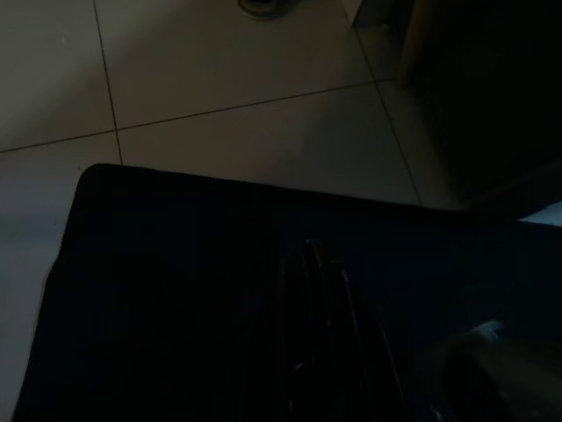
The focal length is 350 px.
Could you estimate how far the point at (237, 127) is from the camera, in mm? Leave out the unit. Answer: 801
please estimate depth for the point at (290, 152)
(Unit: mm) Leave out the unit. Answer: 801
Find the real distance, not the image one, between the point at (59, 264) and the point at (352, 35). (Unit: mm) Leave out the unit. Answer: 848
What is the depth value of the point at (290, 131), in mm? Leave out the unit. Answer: 813
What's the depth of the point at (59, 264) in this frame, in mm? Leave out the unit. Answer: 672
